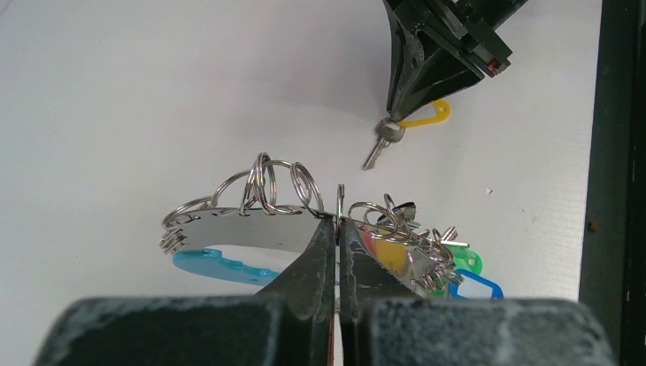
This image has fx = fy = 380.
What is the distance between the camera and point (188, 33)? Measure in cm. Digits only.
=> 43.2
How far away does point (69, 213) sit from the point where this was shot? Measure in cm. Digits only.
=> 37.5
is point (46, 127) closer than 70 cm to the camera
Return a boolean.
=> true
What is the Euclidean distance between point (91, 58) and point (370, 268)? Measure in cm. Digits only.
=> 47.5
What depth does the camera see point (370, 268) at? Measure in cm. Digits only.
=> 9.6
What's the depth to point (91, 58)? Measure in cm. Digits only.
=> 44.7
